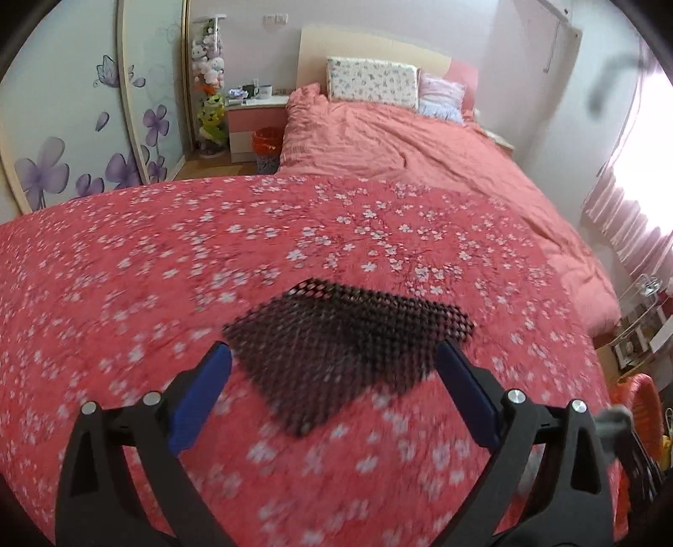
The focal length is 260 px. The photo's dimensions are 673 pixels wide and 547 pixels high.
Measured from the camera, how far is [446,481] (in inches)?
3.85

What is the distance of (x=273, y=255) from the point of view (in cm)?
18.5

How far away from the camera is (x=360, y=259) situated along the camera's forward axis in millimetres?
193

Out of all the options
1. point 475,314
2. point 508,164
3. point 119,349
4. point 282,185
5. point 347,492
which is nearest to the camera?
point 347,492

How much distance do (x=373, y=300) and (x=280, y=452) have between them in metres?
0.105

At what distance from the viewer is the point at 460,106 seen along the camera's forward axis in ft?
5.183

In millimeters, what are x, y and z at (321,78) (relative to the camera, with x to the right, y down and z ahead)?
(-95, -1393, 1445)

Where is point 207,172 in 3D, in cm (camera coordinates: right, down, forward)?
(-90.0, -72.6, 156.7)

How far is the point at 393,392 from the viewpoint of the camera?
13.2 cm

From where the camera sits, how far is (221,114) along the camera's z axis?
144.6 centimetres

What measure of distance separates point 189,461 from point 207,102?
6.558 feet

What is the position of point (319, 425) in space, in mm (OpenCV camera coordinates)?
(-8, 77, 116)

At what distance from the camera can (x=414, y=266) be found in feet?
0.644

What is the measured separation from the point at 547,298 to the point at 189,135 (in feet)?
7.558

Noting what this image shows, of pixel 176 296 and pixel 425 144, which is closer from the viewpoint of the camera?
pixel 176 296

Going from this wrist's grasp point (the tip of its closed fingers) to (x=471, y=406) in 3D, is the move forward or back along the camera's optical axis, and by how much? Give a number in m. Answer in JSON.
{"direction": "back", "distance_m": 0.057}

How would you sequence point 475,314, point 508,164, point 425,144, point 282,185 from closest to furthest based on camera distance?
point 475,314 < point 282,185 < point 425,144 < point 508,164

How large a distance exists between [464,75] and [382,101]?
2.918 feet

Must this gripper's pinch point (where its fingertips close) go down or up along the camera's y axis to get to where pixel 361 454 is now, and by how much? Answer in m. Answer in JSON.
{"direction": "down", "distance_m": 0.056}

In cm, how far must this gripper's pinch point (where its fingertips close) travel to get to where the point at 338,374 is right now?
2.0

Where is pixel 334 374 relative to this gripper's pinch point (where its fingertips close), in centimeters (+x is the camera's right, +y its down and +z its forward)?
(0.0, 1.9, 0.4)

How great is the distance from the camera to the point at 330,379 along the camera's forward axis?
0.132 meters

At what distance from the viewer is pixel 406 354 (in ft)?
0.473

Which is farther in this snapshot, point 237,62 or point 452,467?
point 237,62

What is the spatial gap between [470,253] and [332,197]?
14.2cm

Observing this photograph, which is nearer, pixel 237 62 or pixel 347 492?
pixel 347 492

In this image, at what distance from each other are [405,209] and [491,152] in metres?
1.574
